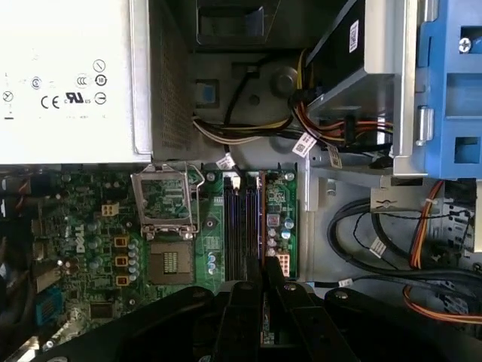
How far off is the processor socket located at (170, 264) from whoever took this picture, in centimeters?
The processor socket located at (170, 264) sits about 27.8cm away.

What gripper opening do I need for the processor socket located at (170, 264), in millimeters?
Probably around 40mm.

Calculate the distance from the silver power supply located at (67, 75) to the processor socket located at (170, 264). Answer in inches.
Around 7.7in.

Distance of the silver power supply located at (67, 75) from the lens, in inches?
Roughly 4.9in from the viewpoint.

